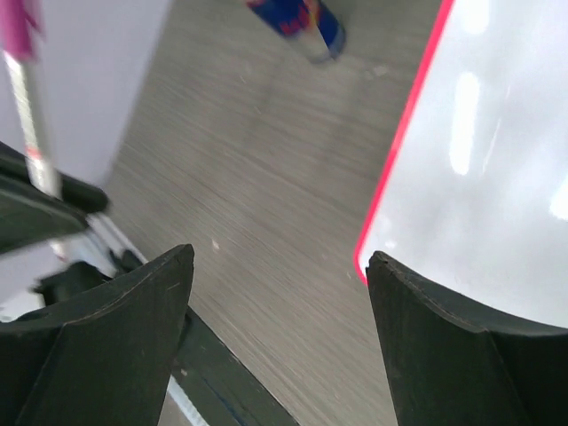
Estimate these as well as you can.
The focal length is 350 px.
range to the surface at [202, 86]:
52.0cm
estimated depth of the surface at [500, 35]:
17.1cm
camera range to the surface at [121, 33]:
61.0cm
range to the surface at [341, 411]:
35.2cm
